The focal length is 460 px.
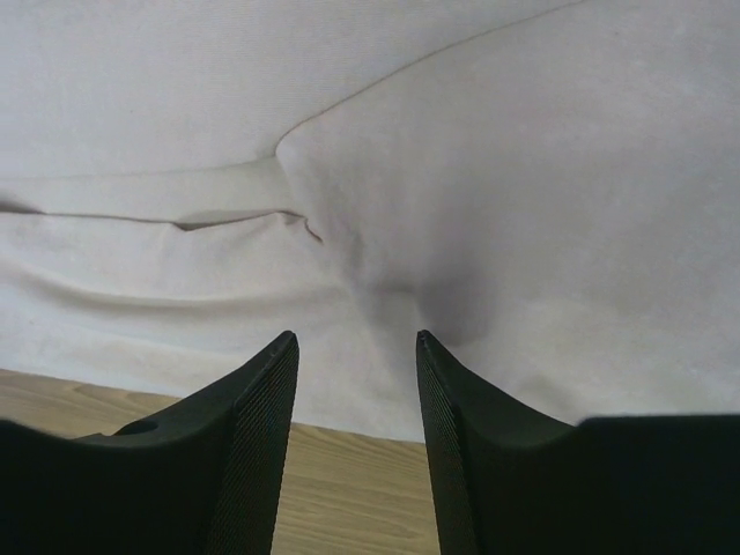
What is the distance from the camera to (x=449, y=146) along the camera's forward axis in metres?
0.157

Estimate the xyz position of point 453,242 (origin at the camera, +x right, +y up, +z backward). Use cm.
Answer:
(3.1, 1.4, -17.3)

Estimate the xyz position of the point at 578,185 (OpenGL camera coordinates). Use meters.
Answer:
(0.068, 0.031, -0.150)

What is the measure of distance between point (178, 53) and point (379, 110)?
0.081 m

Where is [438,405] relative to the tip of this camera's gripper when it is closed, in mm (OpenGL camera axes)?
(20, -7, 51)

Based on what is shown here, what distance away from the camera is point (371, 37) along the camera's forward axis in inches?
5.83

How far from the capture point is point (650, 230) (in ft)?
0.492

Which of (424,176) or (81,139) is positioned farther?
(81,139)

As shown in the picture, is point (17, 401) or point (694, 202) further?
point (17, 401)

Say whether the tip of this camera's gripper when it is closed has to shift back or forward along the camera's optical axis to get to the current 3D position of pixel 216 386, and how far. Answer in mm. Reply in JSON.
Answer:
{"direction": "back", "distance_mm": 50}

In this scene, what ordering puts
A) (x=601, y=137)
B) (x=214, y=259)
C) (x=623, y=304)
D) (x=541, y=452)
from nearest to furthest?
(x=541, y=452), (x=601, y=137), (x=623, y=304), (x=214, y=259)

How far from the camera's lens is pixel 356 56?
0.498ft

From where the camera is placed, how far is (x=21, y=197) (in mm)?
229

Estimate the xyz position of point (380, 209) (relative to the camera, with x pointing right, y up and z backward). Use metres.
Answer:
(0.003, 0.027, -0.175)

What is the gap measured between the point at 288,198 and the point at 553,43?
10.8 cm

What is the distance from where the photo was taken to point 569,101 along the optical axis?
0.140 meters

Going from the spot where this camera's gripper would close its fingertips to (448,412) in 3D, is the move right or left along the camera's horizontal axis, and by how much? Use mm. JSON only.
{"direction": "right", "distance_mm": 20}

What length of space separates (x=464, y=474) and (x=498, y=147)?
11.4 cm

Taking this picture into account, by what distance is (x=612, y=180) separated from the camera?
147mm

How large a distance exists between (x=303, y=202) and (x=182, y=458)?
0.438 feet

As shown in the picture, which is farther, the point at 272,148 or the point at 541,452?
the point at 272,148

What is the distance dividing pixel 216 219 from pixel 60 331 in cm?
15.2

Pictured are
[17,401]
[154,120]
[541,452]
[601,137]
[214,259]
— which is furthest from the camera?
[17,401]

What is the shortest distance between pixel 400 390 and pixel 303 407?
58 millimetres

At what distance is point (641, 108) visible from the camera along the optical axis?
13.5 centimetres

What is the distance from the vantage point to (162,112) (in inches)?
7.21

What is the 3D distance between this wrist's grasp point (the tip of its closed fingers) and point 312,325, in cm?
6.5
